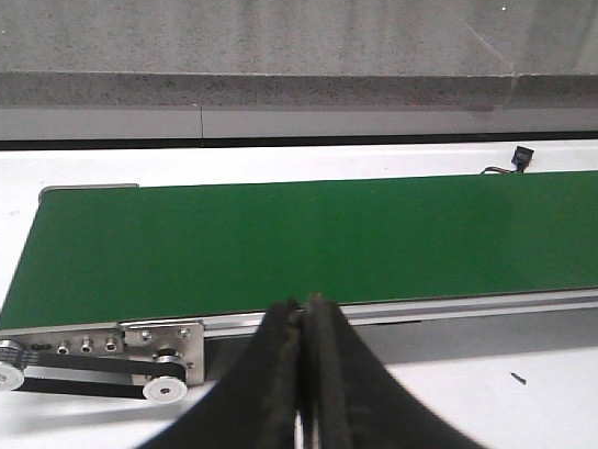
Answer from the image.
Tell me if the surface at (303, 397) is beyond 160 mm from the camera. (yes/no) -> no
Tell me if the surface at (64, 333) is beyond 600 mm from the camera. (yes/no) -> no
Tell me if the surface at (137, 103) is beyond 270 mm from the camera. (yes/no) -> yes
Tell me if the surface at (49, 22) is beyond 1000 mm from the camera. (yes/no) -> no
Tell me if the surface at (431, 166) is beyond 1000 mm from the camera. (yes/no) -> no
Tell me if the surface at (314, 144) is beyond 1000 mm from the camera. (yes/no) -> no
